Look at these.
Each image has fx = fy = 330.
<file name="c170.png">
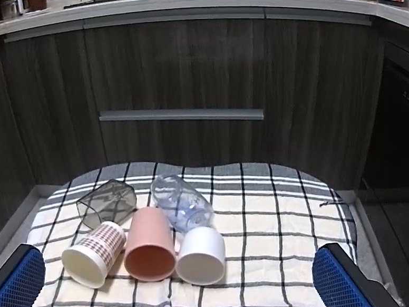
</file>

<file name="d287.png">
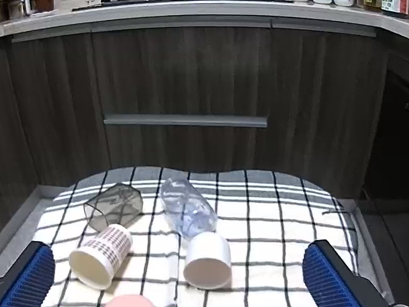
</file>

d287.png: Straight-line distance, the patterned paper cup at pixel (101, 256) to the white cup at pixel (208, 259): 149 mm.
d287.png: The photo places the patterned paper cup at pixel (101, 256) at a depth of 431 mm.
